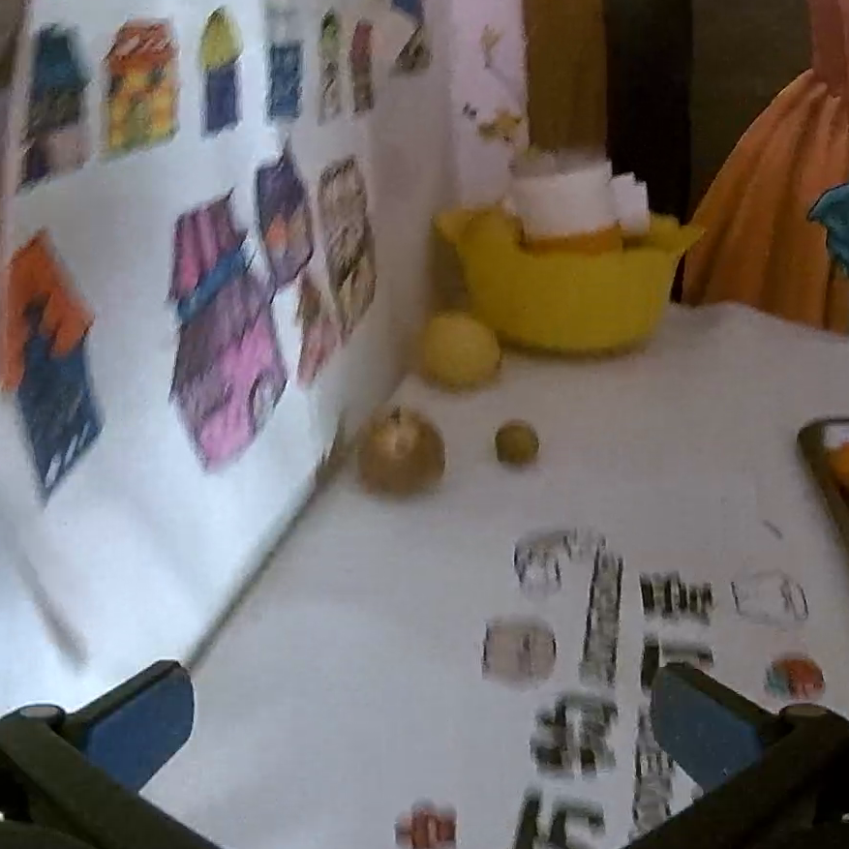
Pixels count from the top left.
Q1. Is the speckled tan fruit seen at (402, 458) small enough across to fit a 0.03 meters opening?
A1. No.

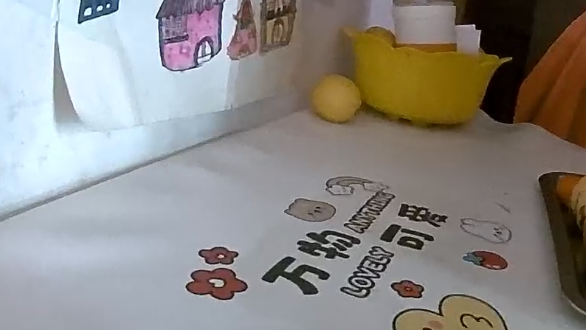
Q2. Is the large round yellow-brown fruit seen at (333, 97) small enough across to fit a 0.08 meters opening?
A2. Yes.

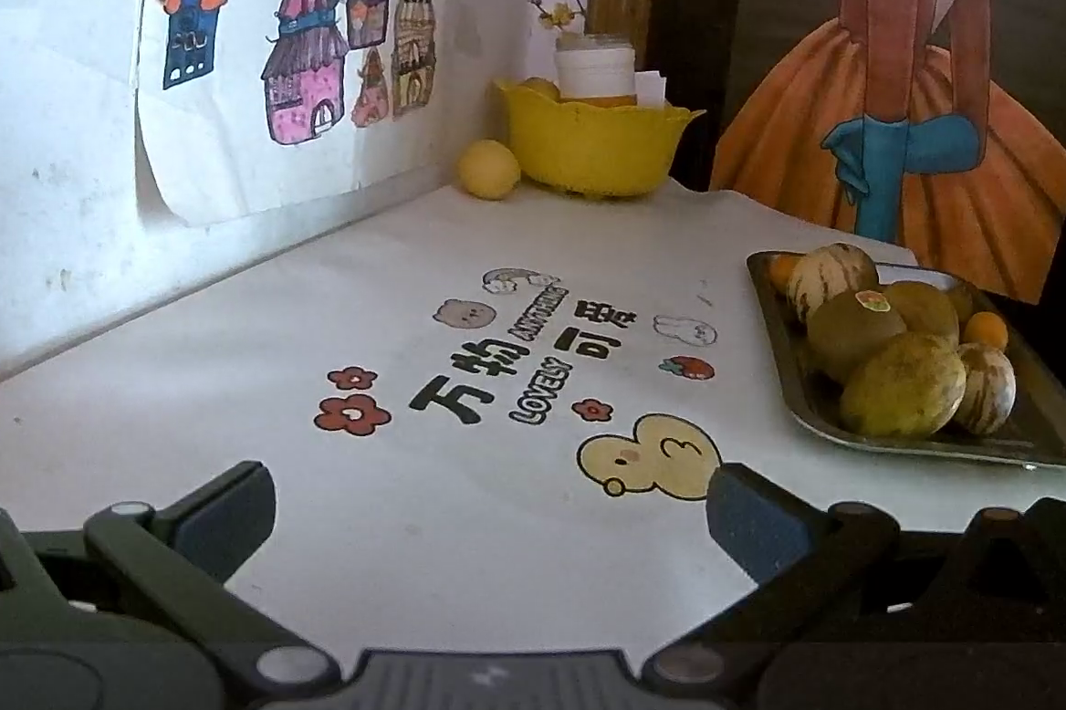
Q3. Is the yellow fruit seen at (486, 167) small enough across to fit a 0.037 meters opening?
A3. No.

